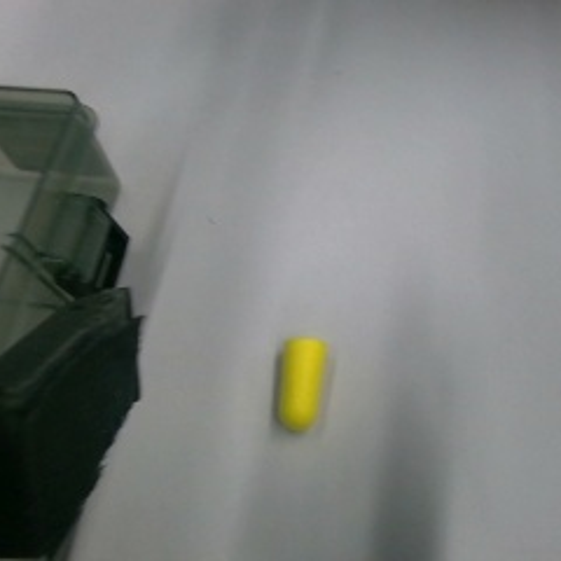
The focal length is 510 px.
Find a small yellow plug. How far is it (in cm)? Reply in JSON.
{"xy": [302, 382], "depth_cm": 14.0}
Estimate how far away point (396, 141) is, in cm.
18.7
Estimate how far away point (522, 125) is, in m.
0.19
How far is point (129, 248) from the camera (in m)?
0.17
